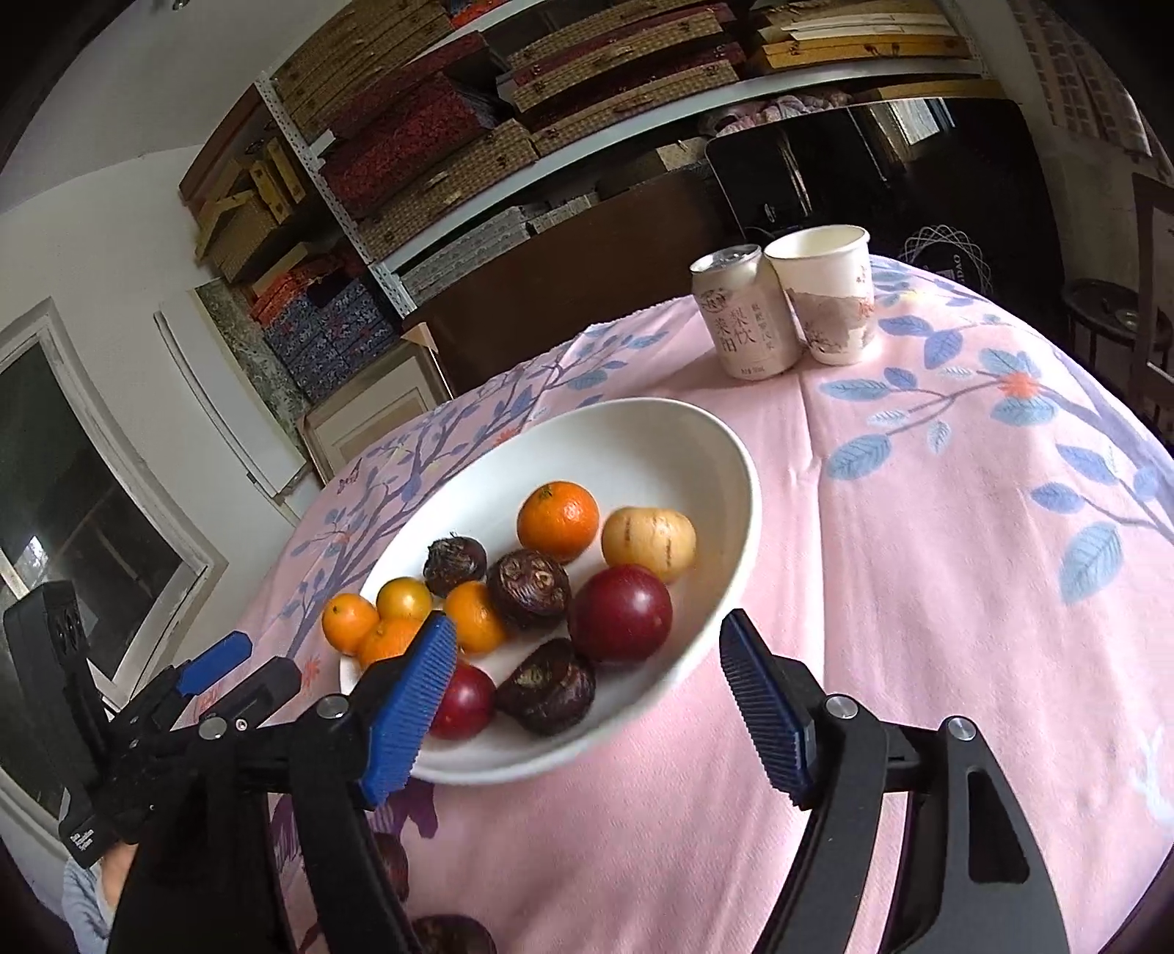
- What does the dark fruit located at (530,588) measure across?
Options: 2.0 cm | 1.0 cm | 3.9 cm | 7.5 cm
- 3.9 cm
